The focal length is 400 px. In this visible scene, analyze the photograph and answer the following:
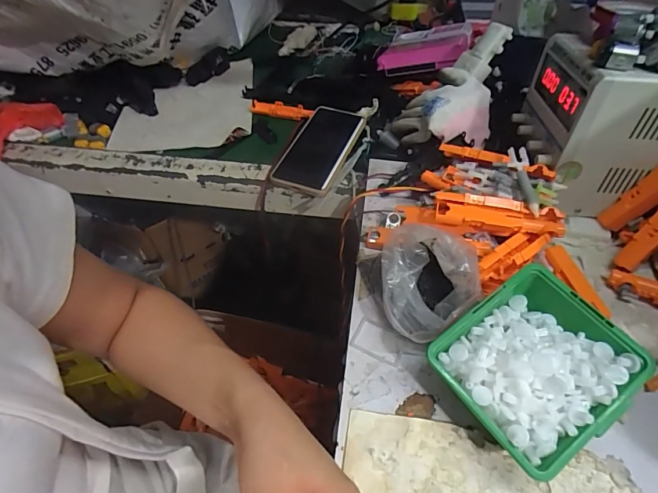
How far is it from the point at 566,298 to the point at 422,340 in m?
0.117

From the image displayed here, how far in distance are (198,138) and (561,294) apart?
1.647ft

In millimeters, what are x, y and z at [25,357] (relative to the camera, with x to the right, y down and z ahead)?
(-176, 64, 233)

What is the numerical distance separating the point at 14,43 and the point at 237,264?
68.1 centimetres

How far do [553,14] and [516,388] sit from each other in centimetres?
55.2

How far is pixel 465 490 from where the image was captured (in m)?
0.285

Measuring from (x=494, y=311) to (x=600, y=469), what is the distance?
13.2cm

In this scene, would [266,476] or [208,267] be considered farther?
[208,267]

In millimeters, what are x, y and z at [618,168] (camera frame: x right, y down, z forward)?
(277, -75, 385)

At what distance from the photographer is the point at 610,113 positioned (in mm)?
351

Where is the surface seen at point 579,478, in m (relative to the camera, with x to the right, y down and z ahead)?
(0.180, 0.167, 0.290)

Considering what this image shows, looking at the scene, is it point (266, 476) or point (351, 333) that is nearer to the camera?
point (266, 476)

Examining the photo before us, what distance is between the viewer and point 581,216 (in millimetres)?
426

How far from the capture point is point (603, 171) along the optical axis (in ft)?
1.276

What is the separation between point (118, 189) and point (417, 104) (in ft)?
1.359

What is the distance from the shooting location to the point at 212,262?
3.571ft

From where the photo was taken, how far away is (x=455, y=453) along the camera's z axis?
0.982ft

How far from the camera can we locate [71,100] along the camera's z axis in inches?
24.45

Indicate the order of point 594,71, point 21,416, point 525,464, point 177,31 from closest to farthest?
point 21,416 → point 525,464 → point 594,71 → point 177,31

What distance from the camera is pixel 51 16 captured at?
513 mm

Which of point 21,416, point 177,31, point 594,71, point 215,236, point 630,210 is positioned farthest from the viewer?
point 215,236

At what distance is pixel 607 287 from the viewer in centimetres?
38.6
